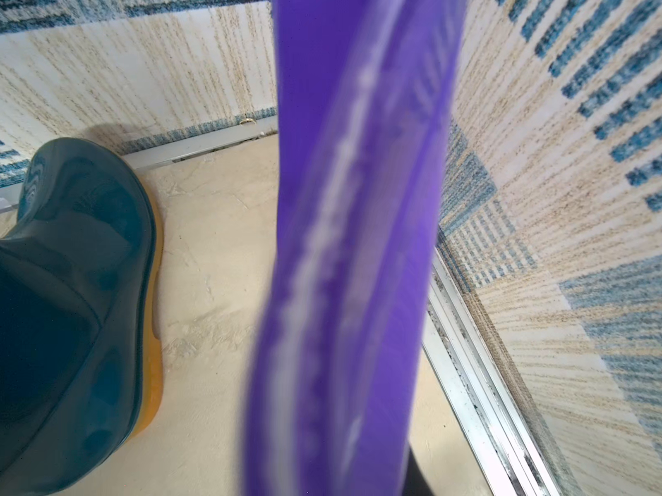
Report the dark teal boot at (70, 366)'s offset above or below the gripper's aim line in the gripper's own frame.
down: 0.045 m
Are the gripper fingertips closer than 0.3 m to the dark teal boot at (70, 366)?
yes
